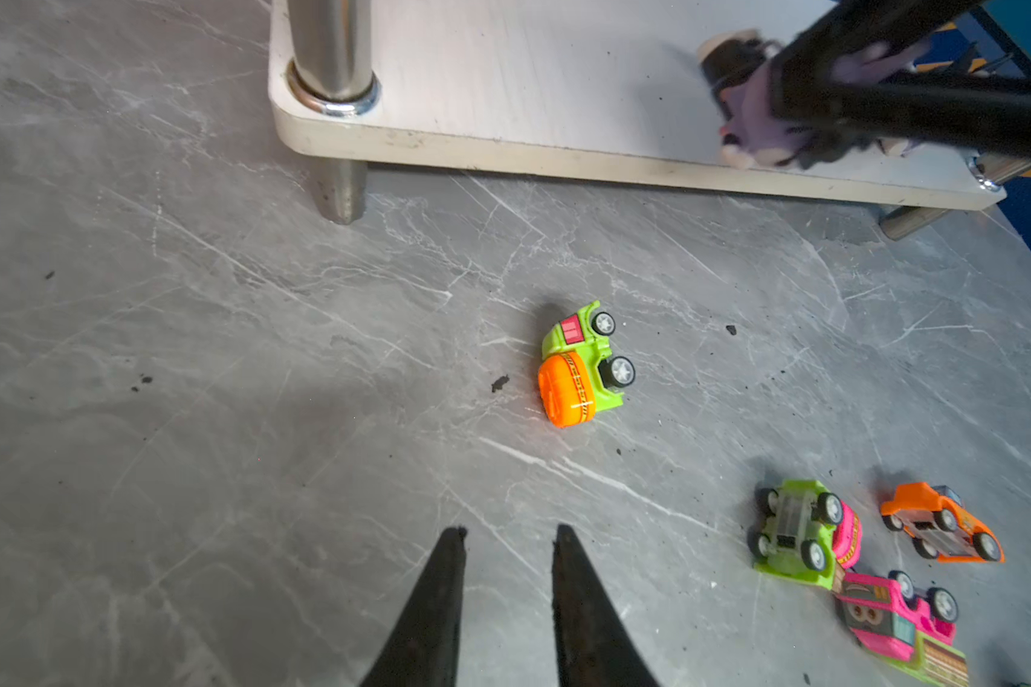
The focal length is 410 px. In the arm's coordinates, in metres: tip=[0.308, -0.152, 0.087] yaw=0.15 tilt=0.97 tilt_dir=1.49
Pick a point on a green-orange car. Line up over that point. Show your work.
Green-orange car: pixel (584, 364)
Going straight down, the gripper lands at: (441, 547)
Gap right in the image ~ 0.054 m
Gap up in the image ~ 0.067 m
Image right, in the arm's axes = (cos(yaw), sin(yaw)) = (cos(0.15), sin(0.15)) = (0.989, 0.149)
Image up, in the arm's axes = (-sin(yaw), cos(yaw)) = (-0.149, 0.989)
Move = gap right * image right + gap up * image up = 0.054 * (0.989, 0.149) + 0.067 * (-0.149, 0.989) = (0.043, 0.074) m
New position = tip + move = (0.308, -0.152) + (0.043, 0.074) = (0.351, -0.078) m
Distance to move = sqrt(0.043**2 + 0.074**2) = 0.086 m
Lined up before the move (within 0.02 m)? 0.086 >= 0.02, so no
